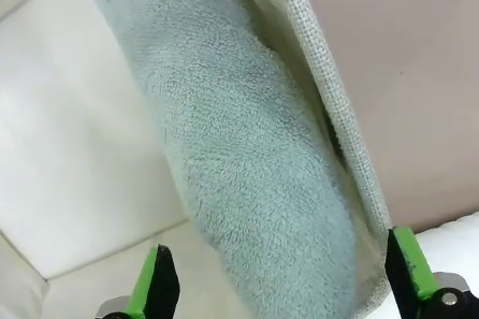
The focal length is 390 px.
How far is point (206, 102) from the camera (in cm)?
14.5
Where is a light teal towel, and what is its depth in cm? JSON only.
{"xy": [248, 154], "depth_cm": 13.5}
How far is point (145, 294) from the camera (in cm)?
10.6
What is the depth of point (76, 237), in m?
0.294
